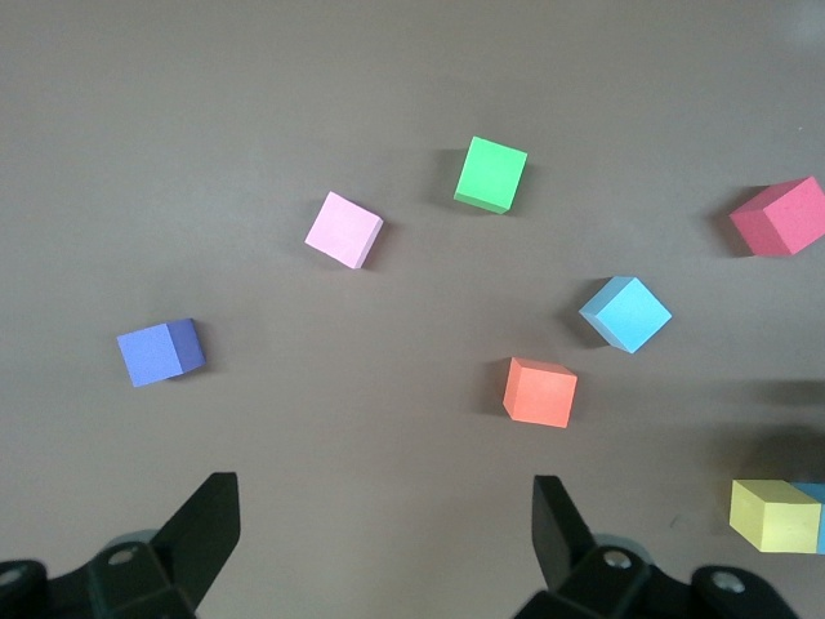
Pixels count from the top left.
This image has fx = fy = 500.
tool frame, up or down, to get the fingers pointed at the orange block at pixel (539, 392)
Down
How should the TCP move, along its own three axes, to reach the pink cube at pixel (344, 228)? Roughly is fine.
Left 3 inches, then up 5 inches, then forward 15 inches
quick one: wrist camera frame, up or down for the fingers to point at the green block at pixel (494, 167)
Up
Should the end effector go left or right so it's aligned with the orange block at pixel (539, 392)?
Right
